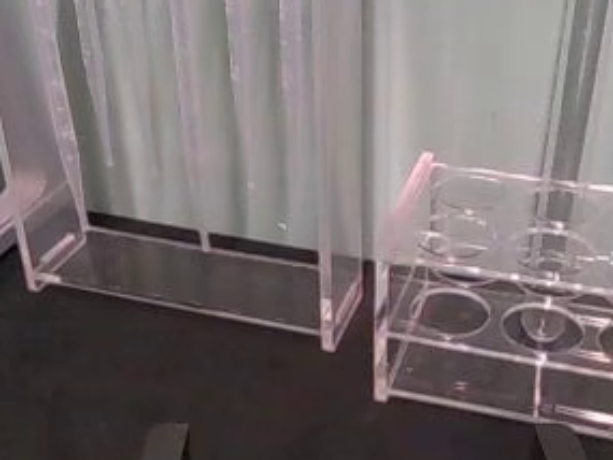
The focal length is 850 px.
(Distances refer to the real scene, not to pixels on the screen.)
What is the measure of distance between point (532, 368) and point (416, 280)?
6.5 centimetres

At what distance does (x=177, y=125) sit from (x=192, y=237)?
0.198 feet

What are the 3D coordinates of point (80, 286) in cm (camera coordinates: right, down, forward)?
(-10.7, 2.7, 40.4)

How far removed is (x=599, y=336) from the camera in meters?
0.34

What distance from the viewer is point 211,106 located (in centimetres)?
41.0

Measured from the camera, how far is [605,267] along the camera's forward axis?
35.6 cm

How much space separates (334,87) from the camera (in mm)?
342

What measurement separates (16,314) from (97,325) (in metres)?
0.04

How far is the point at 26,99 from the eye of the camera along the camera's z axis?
37.5 centimetres

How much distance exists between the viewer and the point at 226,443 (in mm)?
317

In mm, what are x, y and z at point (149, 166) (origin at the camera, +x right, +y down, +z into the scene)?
(-82, -34, 445)

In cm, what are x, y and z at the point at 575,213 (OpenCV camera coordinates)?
(11.4, -0.7, 35.7)

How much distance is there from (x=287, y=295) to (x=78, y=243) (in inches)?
4.51

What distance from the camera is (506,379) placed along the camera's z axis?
0.34 m

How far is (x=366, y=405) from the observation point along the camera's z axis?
0.33 m

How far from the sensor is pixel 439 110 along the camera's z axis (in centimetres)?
37.0

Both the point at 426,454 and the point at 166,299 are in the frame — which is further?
the point at 166,299

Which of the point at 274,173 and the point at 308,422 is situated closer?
the point at 308,422

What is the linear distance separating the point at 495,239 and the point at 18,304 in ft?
0.72

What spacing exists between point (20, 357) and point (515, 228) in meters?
0.22
